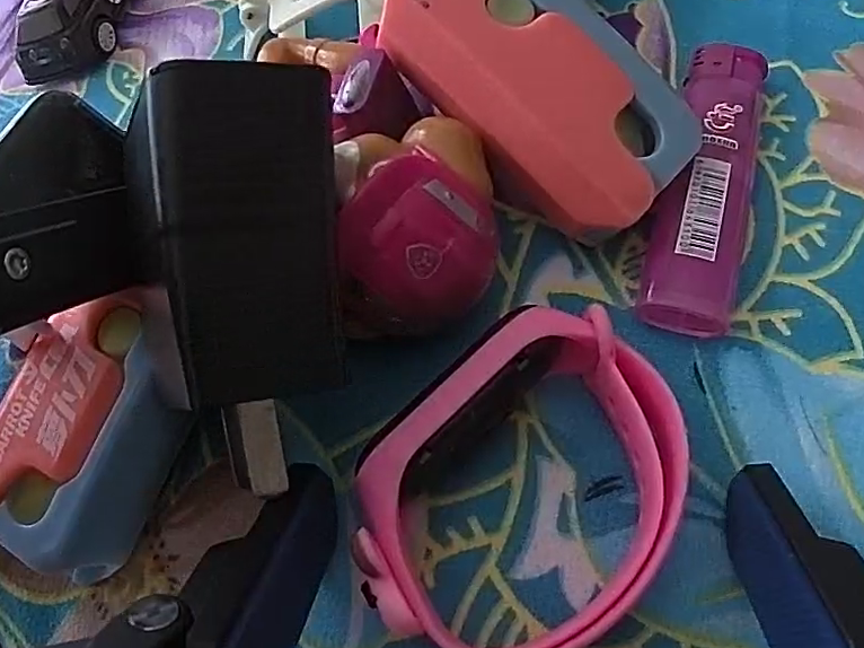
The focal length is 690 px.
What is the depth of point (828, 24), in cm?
18.3
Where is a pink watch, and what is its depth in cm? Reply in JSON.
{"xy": [537, 342], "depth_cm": 11.7}
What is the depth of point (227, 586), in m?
0.081
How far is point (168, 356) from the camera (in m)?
0.096
